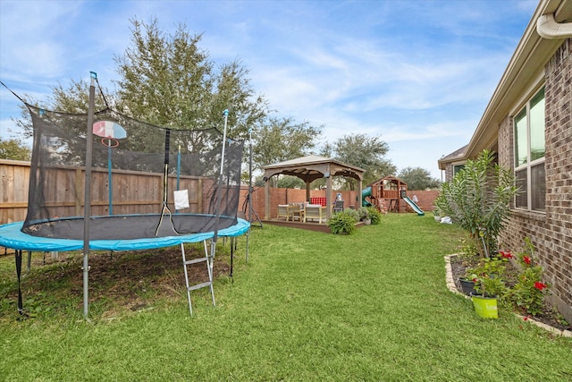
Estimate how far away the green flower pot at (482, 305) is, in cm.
241.6
